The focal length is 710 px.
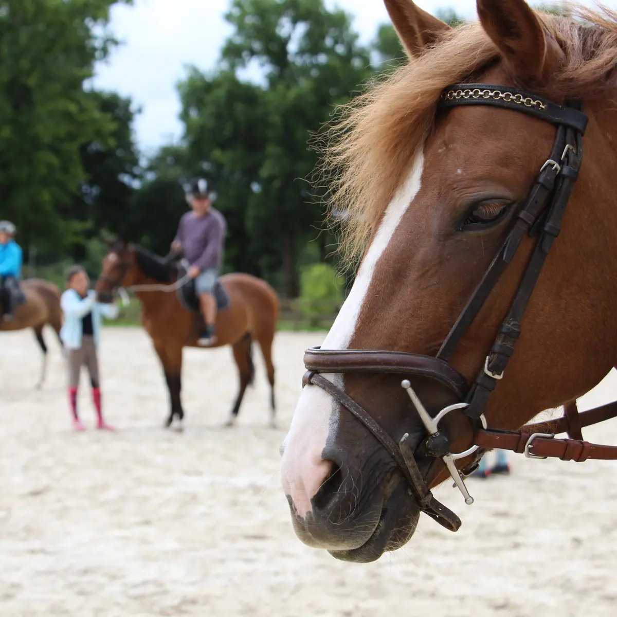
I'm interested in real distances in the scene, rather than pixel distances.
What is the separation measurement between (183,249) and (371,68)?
2954 centimetres

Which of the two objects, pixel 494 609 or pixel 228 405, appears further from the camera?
pixel 228 405

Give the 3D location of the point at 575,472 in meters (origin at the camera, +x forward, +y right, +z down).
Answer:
(6.61, 2.49, 1.53)

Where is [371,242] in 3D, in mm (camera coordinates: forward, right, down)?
(1742, 155, -163)

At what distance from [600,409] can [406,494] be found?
81 centimetres

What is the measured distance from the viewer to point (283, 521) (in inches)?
201

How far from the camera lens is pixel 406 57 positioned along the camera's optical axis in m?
2.27

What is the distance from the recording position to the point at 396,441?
155cm

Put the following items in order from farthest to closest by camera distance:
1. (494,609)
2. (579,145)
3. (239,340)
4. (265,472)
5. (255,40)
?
(255,40), (239,340), (265,472), (494,609), (579,145)

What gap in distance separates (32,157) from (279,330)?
13875 mm

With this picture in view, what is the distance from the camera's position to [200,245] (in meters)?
9.34

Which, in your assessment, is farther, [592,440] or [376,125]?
[592,440]

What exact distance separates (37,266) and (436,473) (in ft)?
153

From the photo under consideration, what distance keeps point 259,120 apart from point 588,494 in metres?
33.3

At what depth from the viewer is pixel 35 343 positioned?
20.7 metres

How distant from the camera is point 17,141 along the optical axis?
2997cm

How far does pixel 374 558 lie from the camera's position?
157 centimetres

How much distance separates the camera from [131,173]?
44125 mm

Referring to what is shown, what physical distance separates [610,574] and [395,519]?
119 inches

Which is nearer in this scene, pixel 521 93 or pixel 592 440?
pixel 521 93

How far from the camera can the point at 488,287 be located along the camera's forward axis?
1592mm

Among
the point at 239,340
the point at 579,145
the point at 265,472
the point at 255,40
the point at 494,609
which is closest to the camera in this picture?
the point at 579,145

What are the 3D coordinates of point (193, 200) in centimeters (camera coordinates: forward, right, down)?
(933, -152, -142)
